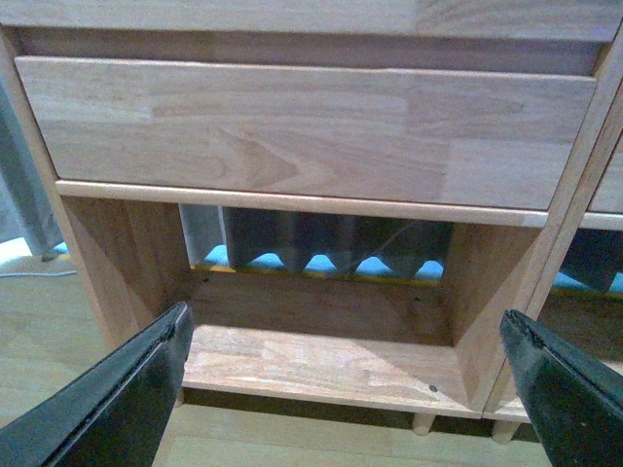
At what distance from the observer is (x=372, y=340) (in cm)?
71.9

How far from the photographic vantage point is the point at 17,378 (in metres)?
0.871

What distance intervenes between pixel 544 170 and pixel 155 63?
1.272 feet

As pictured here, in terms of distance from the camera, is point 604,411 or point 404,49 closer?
point 604,411

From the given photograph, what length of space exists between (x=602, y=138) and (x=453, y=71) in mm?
155

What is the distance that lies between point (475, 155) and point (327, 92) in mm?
154

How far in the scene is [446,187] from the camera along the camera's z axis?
0.392m

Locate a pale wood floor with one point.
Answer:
(58,322)

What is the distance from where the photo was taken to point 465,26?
1.056ft

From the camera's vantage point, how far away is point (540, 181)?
38.0cm

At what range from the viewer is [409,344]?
27.93 inches

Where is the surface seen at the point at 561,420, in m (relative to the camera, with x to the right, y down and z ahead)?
(0.052, 0.038, 0.081)

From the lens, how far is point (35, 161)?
17.27 inches

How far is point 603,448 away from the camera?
7.1cm

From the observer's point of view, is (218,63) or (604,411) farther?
(218,63)

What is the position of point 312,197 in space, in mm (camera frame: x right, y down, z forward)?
(2, -45, 417)

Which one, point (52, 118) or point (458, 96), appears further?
point (52, 118)

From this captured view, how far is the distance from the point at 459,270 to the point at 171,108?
498mm
